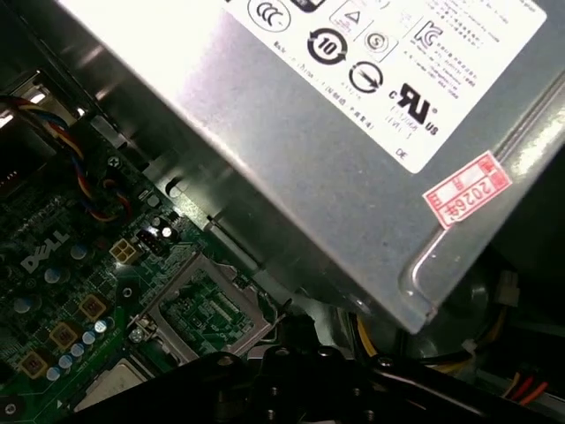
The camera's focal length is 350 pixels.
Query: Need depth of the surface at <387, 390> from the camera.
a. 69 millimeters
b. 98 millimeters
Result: b. 98 millimeters
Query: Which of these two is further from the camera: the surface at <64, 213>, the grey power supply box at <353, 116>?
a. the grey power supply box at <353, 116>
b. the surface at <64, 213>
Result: b. the surface at <64, 213>
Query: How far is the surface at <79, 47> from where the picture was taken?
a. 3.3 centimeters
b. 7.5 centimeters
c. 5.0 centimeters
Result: b. 7.5 centimeters
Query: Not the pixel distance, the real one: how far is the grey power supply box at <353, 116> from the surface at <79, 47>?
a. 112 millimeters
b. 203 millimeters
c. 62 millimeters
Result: c. 62 millimeters
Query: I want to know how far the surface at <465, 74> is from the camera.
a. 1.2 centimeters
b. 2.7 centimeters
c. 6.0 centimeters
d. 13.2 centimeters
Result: c. 6.0 centimeters
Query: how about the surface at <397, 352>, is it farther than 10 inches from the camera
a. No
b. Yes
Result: a. No
